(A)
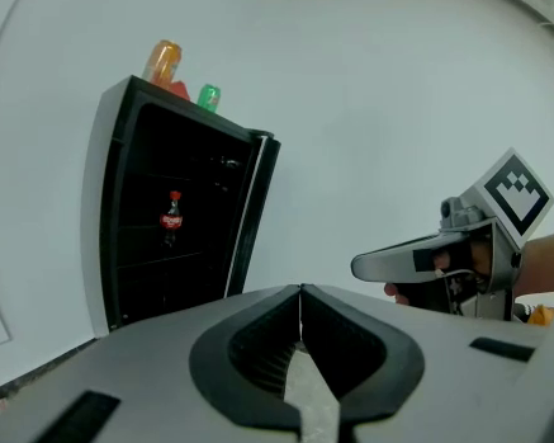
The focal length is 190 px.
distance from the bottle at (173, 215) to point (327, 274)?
68.5 centimetres.

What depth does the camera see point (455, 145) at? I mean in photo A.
56.4 centimetres.

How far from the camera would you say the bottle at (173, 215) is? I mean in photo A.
50.9 centimetres.

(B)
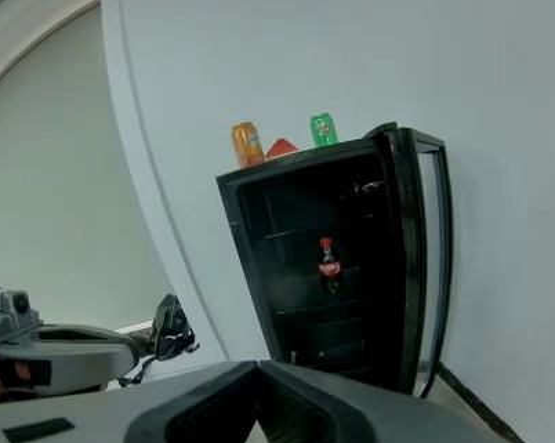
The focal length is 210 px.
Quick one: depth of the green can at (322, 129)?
57.4 centimetres.

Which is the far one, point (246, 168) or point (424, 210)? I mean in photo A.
Point (424, 210).

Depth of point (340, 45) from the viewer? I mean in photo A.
63.8 centimetres.

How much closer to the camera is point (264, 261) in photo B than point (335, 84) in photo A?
17.7 centimetres.

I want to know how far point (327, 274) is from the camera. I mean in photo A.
87.2 centimetres.

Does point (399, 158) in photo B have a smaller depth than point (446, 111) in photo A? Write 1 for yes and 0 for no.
1

